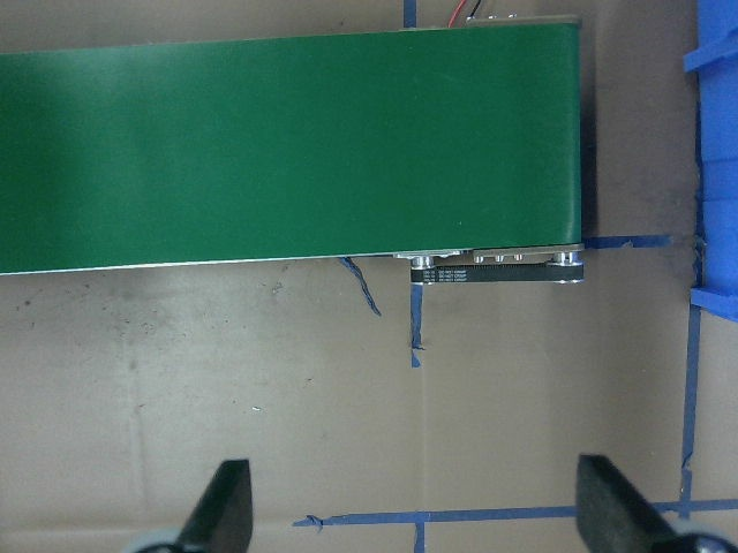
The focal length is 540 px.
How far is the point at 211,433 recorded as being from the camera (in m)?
0.47

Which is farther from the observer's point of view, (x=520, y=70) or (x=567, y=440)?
(x=567, y=440)

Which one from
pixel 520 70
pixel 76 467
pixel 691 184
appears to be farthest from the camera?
pixel 76 467

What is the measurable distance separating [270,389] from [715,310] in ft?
1.20

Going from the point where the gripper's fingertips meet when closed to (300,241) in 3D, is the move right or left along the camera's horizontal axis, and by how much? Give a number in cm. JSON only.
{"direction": "left", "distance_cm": 6.1}

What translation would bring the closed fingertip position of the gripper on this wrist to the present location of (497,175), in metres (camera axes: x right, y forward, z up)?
(0.075, 0.211, 0.127)

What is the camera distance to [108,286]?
0.45m

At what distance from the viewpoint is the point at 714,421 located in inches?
18.42

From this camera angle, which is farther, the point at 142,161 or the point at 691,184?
the point at 691,184

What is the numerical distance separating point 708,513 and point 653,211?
0.911 ft

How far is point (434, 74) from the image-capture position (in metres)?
0.36

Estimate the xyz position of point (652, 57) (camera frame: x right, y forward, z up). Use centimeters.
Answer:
(22.6, 43.0, 17.7)

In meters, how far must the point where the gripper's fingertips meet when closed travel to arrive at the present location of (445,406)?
0.31

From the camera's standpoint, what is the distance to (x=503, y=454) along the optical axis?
0.47m

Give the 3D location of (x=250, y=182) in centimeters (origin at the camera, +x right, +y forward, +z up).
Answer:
(-8.3, 37.1, 6.5)

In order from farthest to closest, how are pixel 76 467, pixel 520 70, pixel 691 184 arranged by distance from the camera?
pixel 76 467, pixel 691 184, pixel 520 70

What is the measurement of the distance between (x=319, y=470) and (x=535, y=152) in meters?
0.32

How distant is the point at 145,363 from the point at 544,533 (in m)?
0.38

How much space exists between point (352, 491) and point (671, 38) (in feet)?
1.52

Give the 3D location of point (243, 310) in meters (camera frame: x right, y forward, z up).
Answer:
(-0.108, 0.455, -0.029)

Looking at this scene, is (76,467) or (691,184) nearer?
(691,184)

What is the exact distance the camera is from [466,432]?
0.47 metres

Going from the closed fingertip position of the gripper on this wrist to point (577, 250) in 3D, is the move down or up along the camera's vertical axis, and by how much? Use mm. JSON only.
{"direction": "up", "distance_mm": 76}

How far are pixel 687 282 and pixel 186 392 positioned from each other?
1.436 ft

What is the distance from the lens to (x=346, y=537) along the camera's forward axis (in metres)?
0.48

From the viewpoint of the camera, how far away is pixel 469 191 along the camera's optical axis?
37.2 centimetres

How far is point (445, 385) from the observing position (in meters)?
0.46
